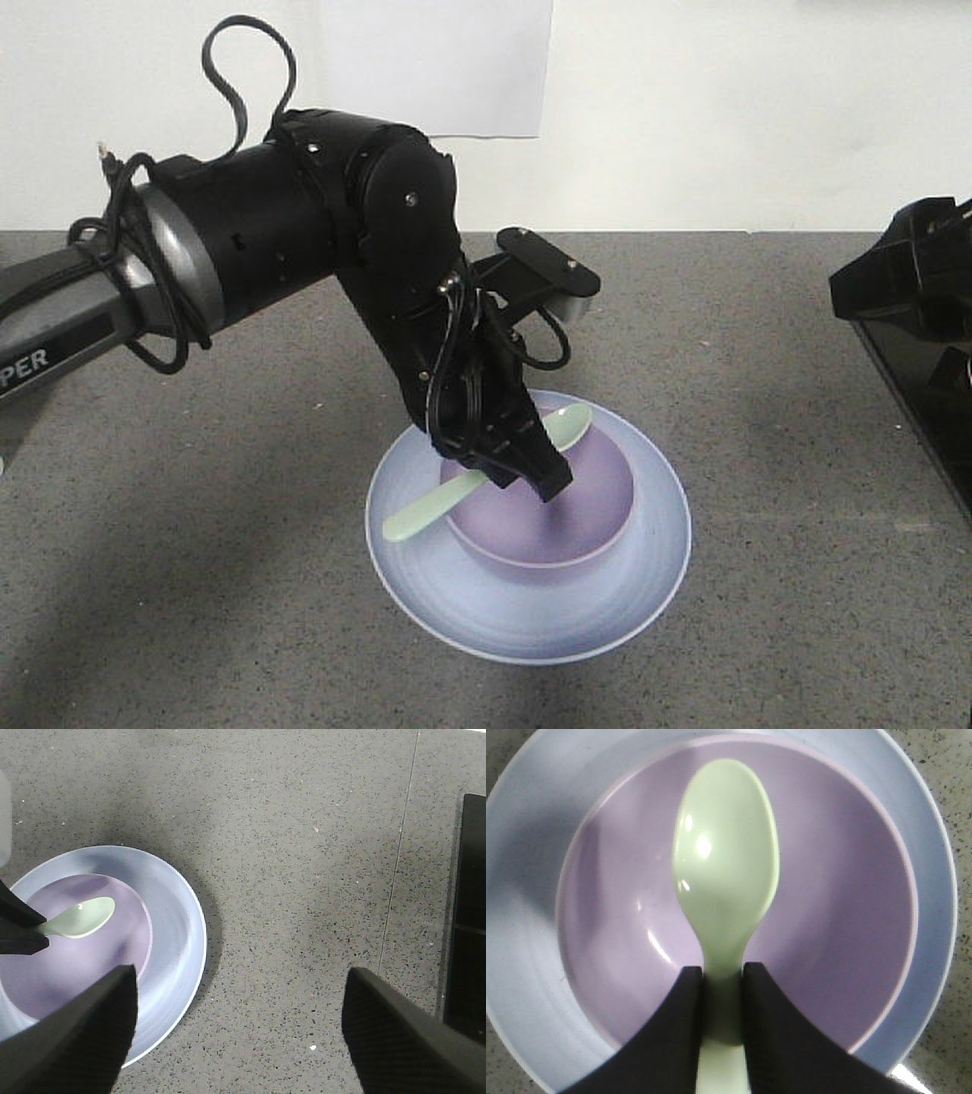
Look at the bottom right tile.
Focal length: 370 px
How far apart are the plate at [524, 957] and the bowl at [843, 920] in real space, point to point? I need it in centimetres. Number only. 15.3
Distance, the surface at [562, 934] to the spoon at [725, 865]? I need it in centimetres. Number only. 7.4
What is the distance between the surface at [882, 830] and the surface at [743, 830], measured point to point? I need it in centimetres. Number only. 6.6
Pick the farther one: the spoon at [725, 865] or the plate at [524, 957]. plate
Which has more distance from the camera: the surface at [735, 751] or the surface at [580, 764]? surface at [580, 764]
